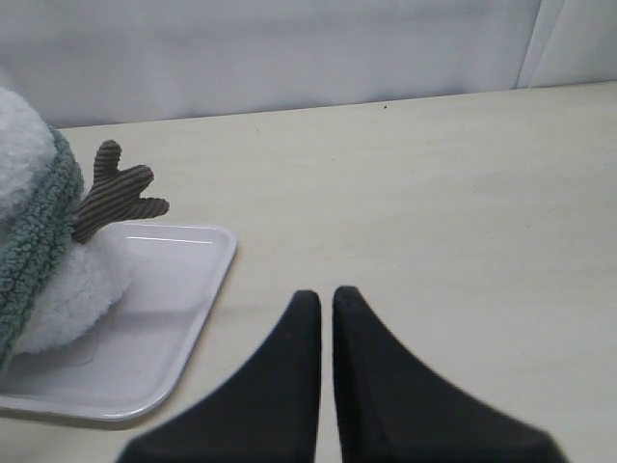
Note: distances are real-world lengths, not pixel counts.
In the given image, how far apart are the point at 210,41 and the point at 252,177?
0.727 ft

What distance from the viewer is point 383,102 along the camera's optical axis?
0.69m

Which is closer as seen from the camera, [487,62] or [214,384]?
[214,384]

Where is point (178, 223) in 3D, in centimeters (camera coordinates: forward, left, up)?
(47.0, 12.8, -1.1)

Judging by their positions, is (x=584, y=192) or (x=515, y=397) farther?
(x=584, y=192)

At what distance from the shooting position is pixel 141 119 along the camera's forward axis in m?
0.69

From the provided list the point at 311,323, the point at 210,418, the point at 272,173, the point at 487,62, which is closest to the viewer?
the point at 210,418

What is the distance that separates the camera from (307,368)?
79 millimetres

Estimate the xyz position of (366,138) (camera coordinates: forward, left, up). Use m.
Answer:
(0.599, -0.074, 0.093)

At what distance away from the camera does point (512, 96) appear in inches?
26.70

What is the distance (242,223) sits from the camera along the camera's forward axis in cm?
46.5

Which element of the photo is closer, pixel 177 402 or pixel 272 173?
pixel 177 402

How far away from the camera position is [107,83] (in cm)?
66.1

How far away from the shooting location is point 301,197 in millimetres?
497

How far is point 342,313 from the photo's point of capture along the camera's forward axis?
100mm

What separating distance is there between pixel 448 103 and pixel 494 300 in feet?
1.25

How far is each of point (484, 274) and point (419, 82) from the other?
380mm

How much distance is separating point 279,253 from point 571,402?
0.24 m

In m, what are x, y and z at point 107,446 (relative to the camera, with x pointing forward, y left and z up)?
(0.286, 0.119, -0.139)

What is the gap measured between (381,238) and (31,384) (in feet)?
0.96

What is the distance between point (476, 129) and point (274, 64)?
28.4cm

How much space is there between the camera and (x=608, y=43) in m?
0.66

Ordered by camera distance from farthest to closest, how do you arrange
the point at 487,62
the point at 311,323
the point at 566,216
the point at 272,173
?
the point at 487,62 → the point at 272,173 → the point at 566,216 → the point at 311,323
